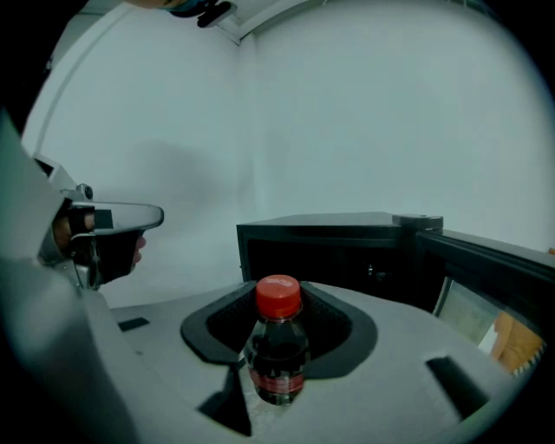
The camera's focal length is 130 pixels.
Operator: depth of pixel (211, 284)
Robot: 0.552 m.
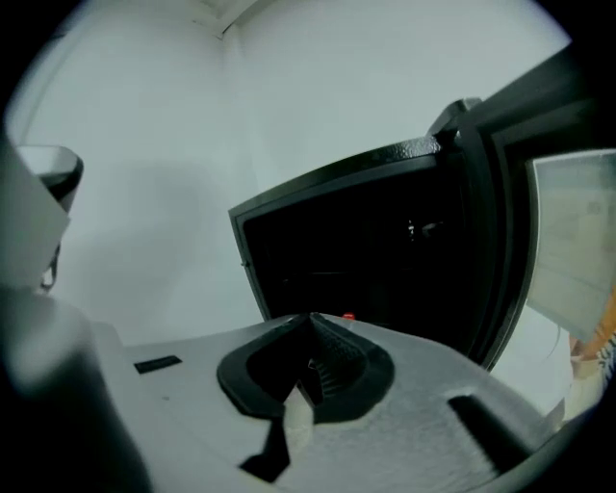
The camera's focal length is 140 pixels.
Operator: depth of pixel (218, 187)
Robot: 0.566 m.
